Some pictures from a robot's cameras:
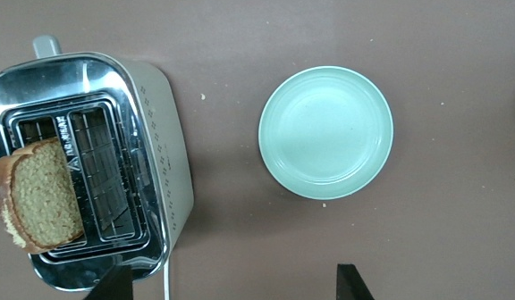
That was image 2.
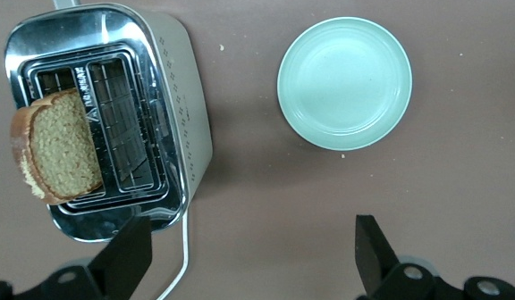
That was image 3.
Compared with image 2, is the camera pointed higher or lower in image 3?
lower
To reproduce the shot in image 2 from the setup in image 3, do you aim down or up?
up
